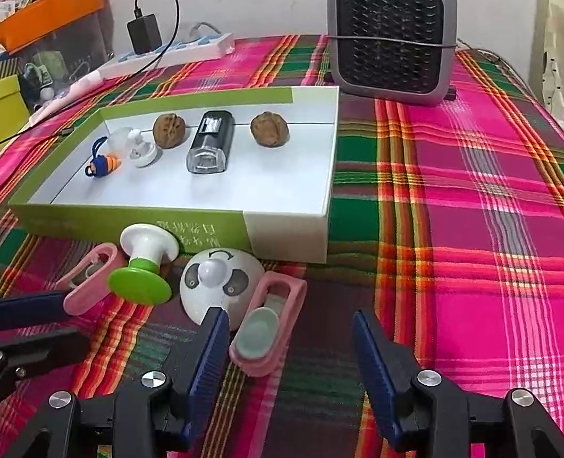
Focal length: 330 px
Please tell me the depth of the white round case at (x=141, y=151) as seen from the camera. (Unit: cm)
I'd say 24 centimetres.
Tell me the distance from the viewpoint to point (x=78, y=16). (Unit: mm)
457 millimetres, roughly.
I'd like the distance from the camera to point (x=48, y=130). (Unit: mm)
Estimated at 372 millimetres.
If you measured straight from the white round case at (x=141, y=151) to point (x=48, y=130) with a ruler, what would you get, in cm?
~28 centimetres
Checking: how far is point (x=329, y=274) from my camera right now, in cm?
I'd estimate 16 centimetres.
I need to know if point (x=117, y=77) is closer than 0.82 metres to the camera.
yes
